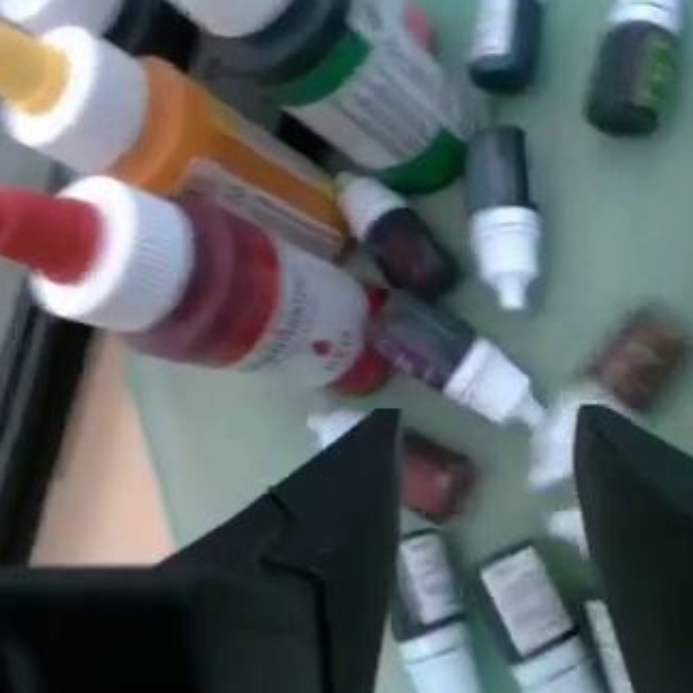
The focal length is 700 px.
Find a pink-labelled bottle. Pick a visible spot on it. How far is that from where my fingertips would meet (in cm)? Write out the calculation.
Where the fingertips would meet: pixel (494, 442), depth: about 11.0 cm
Pink-labelled bottle: pixel (161, 270), depth: about 12.7 cm
Ahead = object depth - fingertip depth = 12.7 - 11.0 = 1.7 cm
Right of the fingertips: about -5.9 cm
Down from the fingertips: about -2.8 cm
Distance = sqrt(ahead^2 + right^2 + down^2) = sqrt(1.7^2 + (-5.9)^2 + (-2.8)^2) = 6.7 cm
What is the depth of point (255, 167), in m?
0.172
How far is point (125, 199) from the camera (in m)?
0.123
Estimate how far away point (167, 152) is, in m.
0.152
